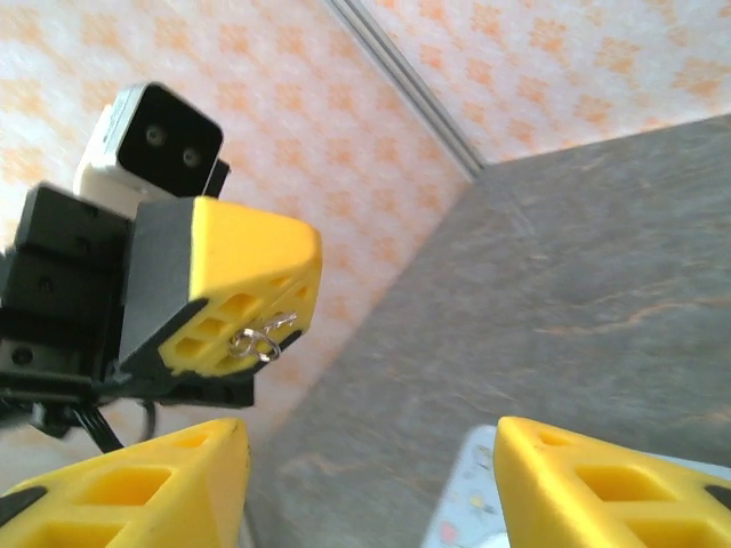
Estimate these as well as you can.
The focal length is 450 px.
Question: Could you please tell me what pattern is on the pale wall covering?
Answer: Orange floral motifs

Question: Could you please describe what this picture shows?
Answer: It shows a view past two yellow gripper fingers towards a grey marbled surface, with another black and yellow robotic device on the left and a pale wall with orange flowers behind.

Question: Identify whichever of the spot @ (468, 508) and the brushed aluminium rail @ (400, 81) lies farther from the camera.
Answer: the brushed aluminium rail

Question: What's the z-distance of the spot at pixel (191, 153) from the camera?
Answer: 7.9 inches

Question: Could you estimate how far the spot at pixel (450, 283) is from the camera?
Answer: 25.8 inches

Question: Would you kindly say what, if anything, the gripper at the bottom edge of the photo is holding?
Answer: It doesn't appear to be holding anything, as its two jaws are apart.

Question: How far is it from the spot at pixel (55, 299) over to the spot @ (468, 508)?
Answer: 10.6 inches

